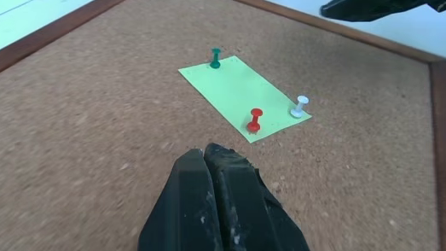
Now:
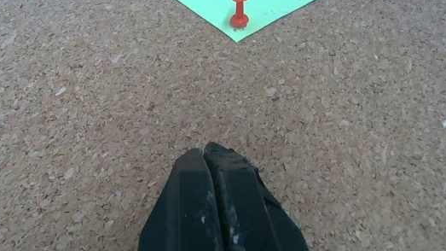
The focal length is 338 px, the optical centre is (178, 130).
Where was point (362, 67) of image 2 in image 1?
[338, 173]
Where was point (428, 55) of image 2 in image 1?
[383, 169]
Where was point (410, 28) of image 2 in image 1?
[372, 147]
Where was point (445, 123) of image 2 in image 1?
[391, 221]
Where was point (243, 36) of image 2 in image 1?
[255, 139]
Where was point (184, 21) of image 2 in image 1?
[213, 121]
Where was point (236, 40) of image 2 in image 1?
[250, 141]
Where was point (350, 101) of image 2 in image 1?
[329, 198]
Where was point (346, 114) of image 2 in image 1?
[326, 208]
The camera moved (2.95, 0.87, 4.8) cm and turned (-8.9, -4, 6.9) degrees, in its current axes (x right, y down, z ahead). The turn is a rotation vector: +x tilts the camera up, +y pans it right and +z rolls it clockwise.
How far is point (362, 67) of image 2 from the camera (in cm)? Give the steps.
Match in image 1: (338, 173)
Lens distortion: small
With the camera's turn undone = (338, 173) rotated by (8.9, 4, -6.9) degrees = (368, 99)
Parallax in y = 99 - 67 = 32 px
Pixels from centre = 99 - 130 = -31 px
Depth = (focal length * move down - pixels from centre * move ahead) / parallax = (338 * 0.87 - (-31) * 4.8) / 32 = (294.06 - (-148.8)) / 32 = 442.86 / 32 = 13.8 cm
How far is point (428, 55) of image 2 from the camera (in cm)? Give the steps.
Match in image 1: (383, 169)
Lens distortion: too large to triangulate
Depth ≈ 13.3 cm
